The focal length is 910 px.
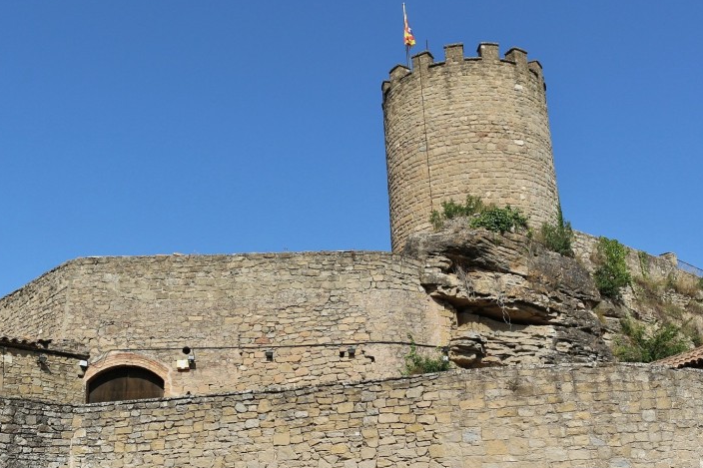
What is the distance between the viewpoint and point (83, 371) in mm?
18290

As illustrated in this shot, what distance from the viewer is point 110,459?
1405 centimetres

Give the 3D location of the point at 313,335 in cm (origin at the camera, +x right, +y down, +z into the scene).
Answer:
(-78, 207, 1854)

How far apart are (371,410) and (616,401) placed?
3436 millimetres

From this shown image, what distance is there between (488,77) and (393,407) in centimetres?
1226

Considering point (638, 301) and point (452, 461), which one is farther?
point (638, 301)

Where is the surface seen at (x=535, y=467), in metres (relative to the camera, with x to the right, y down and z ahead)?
(2.51, 3.18, 12.39)

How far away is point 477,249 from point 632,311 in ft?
20.6

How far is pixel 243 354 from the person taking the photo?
60.5 ft

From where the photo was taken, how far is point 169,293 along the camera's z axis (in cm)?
1896

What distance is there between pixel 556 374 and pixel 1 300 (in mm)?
14006

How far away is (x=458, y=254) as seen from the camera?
784 inches

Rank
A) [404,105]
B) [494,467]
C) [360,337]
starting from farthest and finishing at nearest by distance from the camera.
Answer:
[404,105]
[360,337]
[494,467]

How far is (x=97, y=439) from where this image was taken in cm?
1425

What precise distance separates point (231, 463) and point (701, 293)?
60.3 feet

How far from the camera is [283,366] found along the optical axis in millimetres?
18355

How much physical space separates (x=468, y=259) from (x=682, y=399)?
300 inches

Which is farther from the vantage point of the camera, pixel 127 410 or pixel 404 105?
pixel 404 105

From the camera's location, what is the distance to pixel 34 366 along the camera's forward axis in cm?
1772

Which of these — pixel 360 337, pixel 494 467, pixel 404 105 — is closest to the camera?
pixel 494 467

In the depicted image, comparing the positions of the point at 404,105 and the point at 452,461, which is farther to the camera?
the point at 404,105

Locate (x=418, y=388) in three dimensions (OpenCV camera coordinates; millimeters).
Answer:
(969, 2225, 13090)

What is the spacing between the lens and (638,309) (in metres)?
24.3
